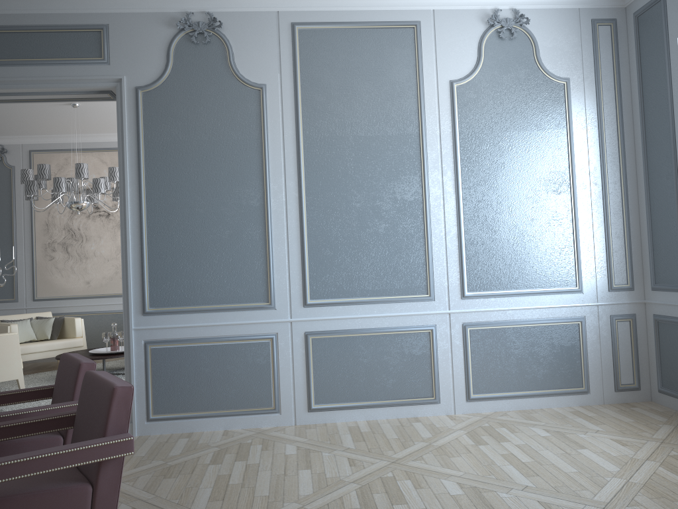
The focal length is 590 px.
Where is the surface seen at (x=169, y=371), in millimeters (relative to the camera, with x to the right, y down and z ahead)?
(-1059, 793, 3661)

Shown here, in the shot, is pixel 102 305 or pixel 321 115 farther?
pixel 102 305

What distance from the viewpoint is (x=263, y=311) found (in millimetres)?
3722

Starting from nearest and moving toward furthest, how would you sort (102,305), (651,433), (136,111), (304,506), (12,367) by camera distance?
(304,506) → (651,433) → (136,111) → (12,367) → (102,305)

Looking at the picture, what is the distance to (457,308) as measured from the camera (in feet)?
12.5

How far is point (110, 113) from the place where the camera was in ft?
20.7

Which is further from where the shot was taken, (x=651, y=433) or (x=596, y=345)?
(x=596, y=345)

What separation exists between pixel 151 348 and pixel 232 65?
6.08ft

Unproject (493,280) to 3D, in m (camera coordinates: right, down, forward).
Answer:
(1.01, 0.24, 3.85)

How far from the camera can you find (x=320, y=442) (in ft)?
10.9

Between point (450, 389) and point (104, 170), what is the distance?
5321 millimetres

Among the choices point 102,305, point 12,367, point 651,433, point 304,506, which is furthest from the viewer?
point 102,305

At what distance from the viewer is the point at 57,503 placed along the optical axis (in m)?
1.83

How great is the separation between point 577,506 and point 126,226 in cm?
288

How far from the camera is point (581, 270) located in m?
3.90

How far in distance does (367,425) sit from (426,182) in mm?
1586

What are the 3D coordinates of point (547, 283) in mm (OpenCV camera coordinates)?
(1376, 258, 3880)

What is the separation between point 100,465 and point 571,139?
3.38 m

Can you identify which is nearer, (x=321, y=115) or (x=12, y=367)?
(x=321, y=115)

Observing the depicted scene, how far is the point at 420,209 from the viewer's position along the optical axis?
3.83 meters

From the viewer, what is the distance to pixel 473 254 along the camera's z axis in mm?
3847

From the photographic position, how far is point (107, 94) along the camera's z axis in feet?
12.7

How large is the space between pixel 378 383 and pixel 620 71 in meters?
2.66
